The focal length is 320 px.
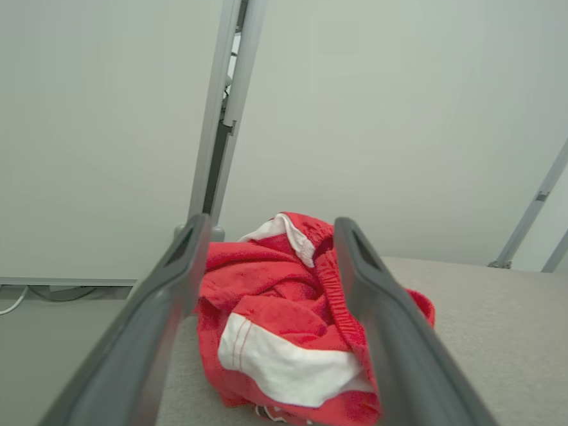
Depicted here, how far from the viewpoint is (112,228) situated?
68.0 cm

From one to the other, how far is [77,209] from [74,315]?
0.262 m

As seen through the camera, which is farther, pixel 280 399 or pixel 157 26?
pixel 157 26

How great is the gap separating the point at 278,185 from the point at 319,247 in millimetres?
497

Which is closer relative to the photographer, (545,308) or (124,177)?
(545,308)

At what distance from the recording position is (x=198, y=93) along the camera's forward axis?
614 millimetres

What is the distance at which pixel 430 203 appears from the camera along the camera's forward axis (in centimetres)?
95.3

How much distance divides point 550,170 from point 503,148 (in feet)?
0.885

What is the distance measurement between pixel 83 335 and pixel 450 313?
720mm

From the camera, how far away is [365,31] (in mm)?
656

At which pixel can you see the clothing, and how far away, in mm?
(277, 340), 191 mm

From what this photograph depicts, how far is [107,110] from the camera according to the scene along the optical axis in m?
0.574

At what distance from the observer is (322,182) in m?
0.799

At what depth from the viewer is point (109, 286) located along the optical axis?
814 mm

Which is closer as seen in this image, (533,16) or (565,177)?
(533,16)

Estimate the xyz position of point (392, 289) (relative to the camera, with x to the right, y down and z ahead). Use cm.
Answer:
(2.6, 1.9, 7.7)

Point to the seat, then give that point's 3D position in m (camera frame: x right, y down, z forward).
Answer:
(540, 340), at (0.357, 0.178, 0.437)

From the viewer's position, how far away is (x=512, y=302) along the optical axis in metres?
0.523

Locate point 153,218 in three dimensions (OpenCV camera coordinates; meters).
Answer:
(-0.296, 0.011, 0.700)
